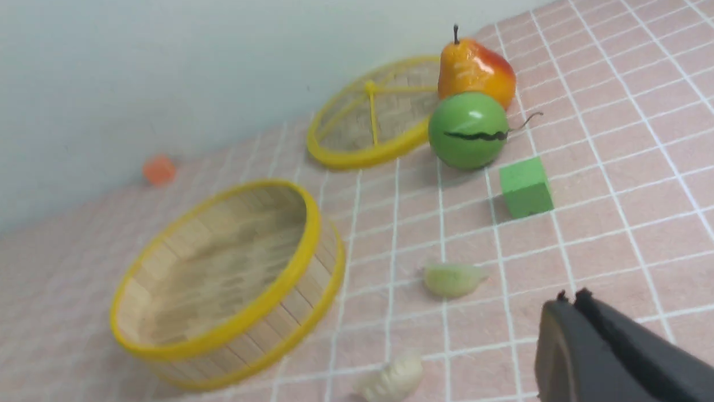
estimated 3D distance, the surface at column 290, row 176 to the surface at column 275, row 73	0.182 m
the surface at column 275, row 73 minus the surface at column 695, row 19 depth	0.261 m
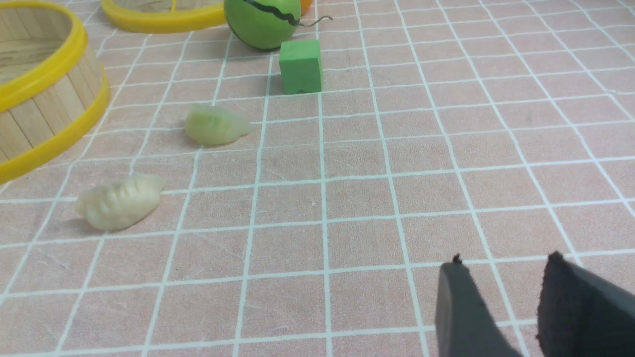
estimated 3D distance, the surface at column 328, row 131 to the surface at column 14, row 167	0.241 m
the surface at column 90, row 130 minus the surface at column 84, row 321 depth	0.138 m
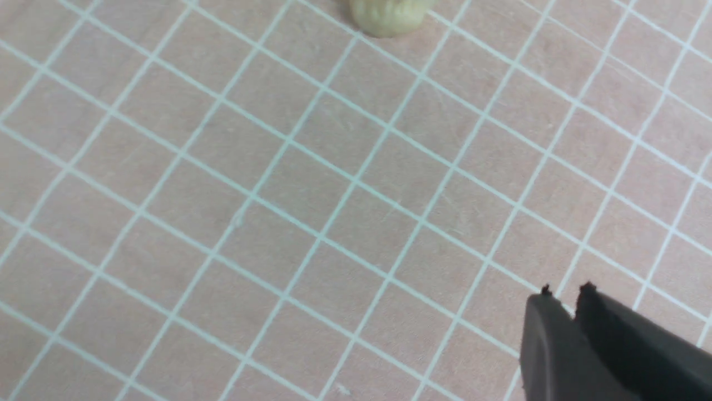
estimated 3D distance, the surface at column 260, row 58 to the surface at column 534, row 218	0.196 m
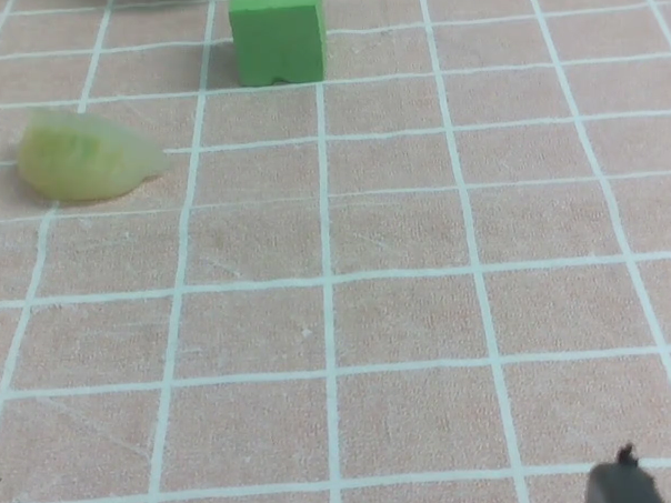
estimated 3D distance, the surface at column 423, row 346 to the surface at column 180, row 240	0.096 m
